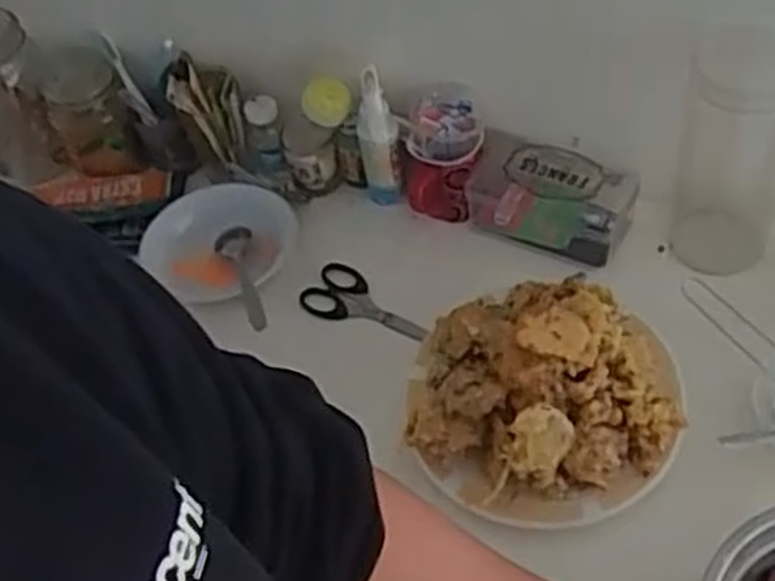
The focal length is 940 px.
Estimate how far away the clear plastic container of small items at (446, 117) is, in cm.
87.0
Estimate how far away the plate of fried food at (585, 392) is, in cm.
73.1
